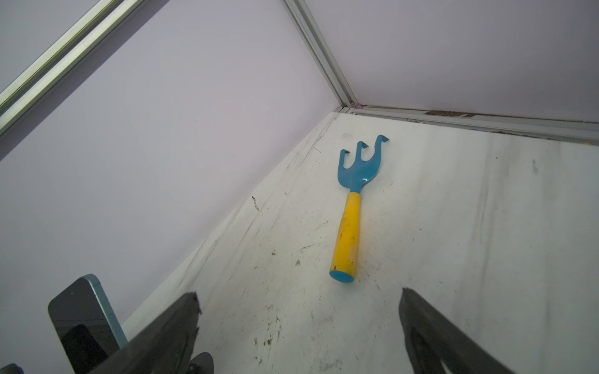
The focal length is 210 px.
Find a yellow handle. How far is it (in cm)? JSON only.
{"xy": [344, 264], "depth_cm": 21.2}
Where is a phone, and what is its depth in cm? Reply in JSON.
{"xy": [80, 310], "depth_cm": 21.1}
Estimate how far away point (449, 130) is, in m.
0.266
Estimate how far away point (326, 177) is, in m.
0.364
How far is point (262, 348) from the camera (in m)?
0.235
